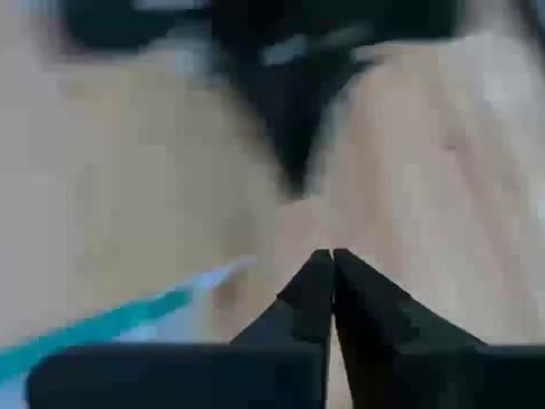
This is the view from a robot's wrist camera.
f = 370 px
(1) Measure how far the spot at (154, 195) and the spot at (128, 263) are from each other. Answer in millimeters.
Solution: approx. 46 millimetres
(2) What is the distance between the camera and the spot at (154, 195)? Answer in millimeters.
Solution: approx. 244 millimetres
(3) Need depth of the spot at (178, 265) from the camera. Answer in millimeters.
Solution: approx. 226 millimetres
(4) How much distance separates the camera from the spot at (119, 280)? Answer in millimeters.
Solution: approx. 218 millimetres
